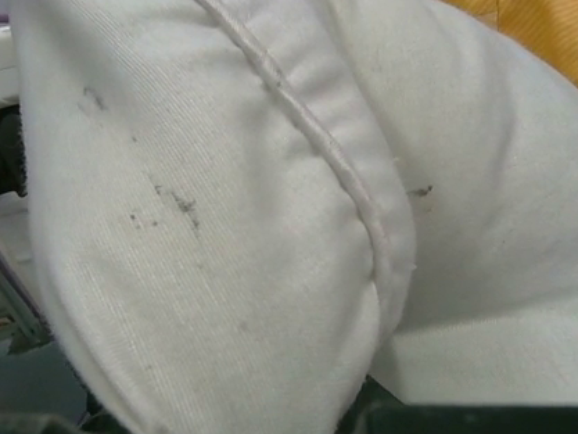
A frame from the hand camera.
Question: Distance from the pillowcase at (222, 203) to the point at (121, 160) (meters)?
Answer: 0.018 m

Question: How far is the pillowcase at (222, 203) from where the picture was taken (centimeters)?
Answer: 8.5 cm

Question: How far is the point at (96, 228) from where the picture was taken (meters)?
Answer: 0.085 m

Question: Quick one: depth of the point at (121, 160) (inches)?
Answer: 3.5 in

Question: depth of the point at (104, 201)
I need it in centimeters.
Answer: 8.6 cm

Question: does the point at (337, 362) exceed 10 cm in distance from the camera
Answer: no

